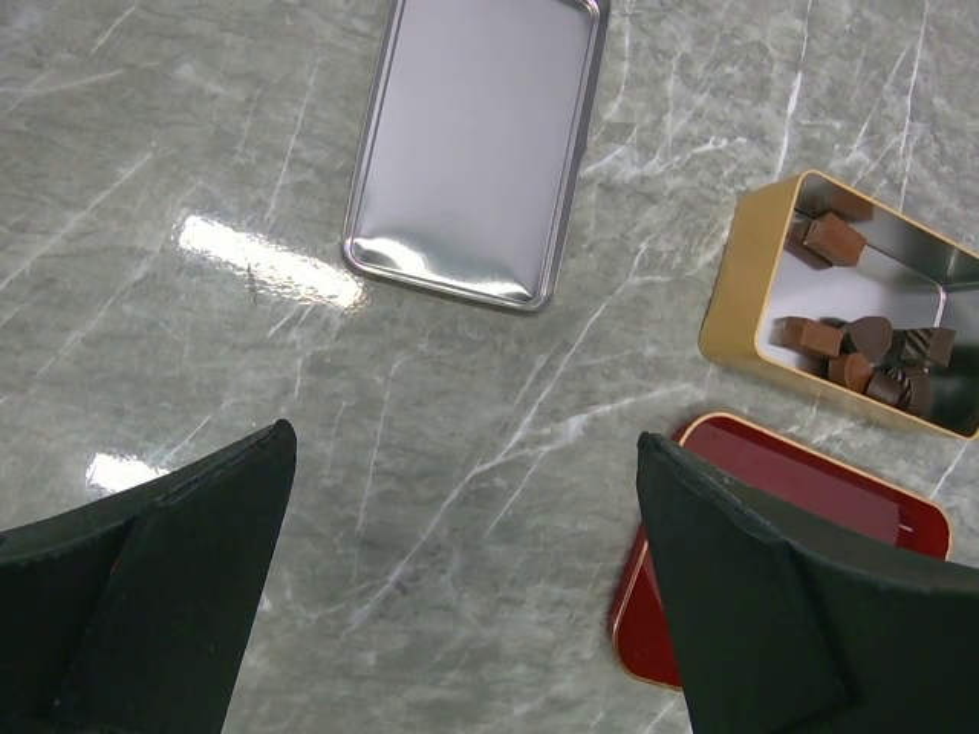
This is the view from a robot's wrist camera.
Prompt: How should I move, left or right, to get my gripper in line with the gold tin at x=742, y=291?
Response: right

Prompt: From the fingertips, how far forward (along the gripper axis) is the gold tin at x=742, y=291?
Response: 18.1 cm

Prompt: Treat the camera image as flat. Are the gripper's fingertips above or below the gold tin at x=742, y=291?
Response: below

